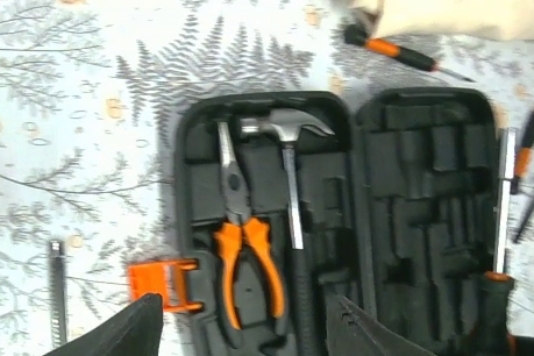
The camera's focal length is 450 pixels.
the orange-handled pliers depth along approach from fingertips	14.1 centimeters
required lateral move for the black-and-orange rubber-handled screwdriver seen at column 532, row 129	Right
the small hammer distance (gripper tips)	21.7 centimeters
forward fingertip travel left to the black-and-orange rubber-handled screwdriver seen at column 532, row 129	30.0 centimeters
